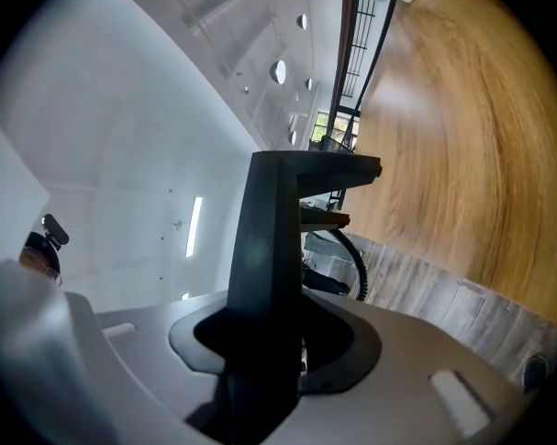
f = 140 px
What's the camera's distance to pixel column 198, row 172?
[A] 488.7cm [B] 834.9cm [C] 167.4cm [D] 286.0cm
[D] 286.0cm
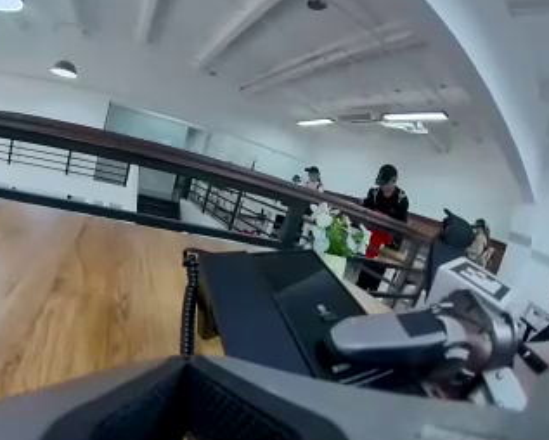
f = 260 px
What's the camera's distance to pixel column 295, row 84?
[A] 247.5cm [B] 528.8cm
[B] 528.8cm
